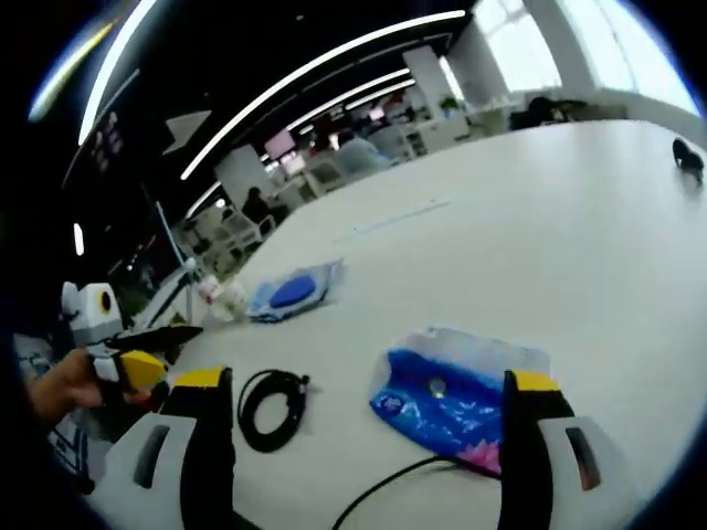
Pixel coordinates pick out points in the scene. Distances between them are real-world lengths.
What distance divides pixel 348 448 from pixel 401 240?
350 millimetres

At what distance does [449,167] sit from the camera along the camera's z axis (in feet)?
2.194

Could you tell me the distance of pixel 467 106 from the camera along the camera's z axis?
2411mm

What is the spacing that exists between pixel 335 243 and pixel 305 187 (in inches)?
136.04

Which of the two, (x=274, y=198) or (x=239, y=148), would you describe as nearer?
(x=274, y=198)

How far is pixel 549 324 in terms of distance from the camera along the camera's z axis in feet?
0.559

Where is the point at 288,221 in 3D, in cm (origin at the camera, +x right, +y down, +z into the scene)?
(-36.0, -22.8, 106.1)

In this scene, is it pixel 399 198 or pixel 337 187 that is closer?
pixel 399 198

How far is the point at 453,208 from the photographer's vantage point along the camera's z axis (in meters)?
0.439

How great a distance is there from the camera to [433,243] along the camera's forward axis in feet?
1.221

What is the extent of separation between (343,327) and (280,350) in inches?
4.36

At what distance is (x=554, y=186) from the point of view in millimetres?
331

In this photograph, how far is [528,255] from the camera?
0.250m

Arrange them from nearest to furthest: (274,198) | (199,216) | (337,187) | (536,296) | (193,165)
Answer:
(536,296), (337,187), (274,198), (193,165), (199,216)

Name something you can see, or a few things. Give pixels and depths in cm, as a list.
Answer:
- blue packet (452, 399): 15.5 cm

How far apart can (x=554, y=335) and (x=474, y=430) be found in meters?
0.117

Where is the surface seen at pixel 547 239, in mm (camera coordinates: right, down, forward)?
(254, -42, 251)

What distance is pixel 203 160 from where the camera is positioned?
4140 mm
